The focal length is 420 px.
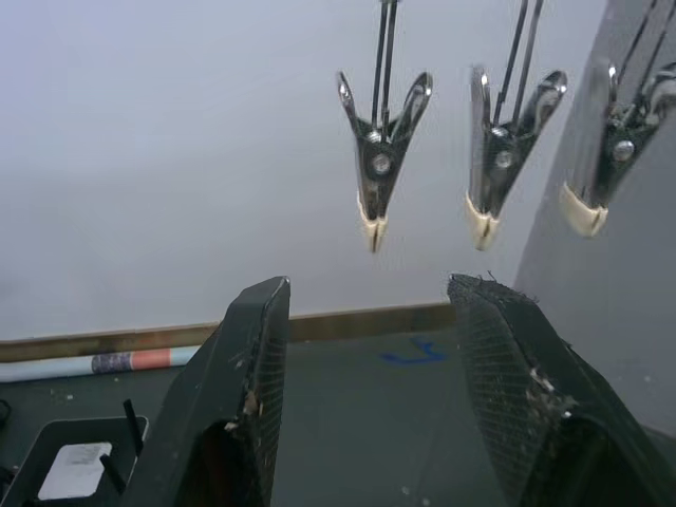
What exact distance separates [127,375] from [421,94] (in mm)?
1070

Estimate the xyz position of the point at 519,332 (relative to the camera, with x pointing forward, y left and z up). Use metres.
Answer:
(0.070, -0.032, -0.014)

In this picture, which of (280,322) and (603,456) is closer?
(603,456)

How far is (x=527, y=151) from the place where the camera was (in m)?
0.18

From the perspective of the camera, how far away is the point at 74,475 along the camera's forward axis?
0.83 metres

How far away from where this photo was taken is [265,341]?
72mm

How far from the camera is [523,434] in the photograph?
0.215ft

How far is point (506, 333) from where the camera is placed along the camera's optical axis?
7.1 cm

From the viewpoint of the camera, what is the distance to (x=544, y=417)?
60 mm

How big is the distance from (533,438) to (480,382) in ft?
0.08

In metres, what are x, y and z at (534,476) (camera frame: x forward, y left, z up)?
(0.063, -0.031, -0.035)

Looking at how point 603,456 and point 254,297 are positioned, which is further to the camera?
point 254,297

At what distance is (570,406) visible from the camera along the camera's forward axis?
5.8cm

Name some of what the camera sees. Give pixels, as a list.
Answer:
- clips (379, 170)

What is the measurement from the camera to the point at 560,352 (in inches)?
2.63

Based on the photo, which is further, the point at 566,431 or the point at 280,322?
the point at 280,322

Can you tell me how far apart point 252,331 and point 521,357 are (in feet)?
0.15

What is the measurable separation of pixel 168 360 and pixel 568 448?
3.576ft
